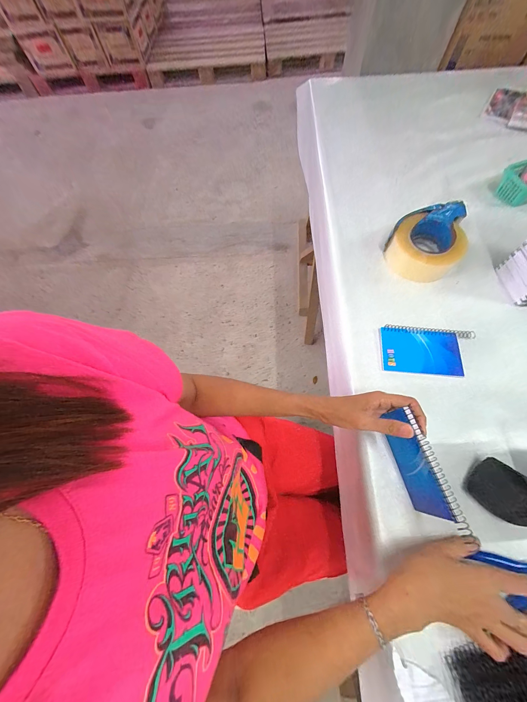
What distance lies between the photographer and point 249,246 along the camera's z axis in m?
1.501

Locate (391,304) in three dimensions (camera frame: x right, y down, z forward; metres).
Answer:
(0.239, -0.086, 0.465)

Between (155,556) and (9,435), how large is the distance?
0.447 ft

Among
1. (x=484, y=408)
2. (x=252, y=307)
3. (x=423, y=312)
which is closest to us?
(x=484, y=408)

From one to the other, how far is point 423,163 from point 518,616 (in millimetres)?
814

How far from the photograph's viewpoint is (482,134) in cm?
61.6

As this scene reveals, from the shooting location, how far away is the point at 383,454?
376 mm

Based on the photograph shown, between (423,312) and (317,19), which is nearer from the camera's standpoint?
(423,312)

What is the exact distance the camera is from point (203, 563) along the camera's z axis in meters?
0.235

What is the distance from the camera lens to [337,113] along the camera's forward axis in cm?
72.4

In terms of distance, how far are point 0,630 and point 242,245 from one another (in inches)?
62.13

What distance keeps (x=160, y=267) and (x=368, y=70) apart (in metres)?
1.180

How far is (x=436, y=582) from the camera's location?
272mm

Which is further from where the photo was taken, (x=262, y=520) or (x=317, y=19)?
(x=317, y=19)

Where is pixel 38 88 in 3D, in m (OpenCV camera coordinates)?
(-1.457, -1.699, 1.616)

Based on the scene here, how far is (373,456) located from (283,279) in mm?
1123

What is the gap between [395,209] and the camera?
1.731ft

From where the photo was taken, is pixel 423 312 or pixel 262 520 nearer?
pixel 262 520

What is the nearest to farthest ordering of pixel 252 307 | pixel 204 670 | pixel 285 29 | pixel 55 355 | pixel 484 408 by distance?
pixel 55 355 < pixel 204 670 < pixel 484 408 < pixel 252 307 < pixel 285 29

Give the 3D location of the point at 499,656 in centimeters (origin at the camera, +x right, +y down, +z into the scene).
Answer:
(25.2, 32.7, 26.7)

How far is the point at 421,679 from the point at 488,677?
70mm

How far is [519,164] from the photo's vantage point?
512 mm

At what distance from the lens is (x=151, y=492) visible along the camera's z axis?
0.649ft
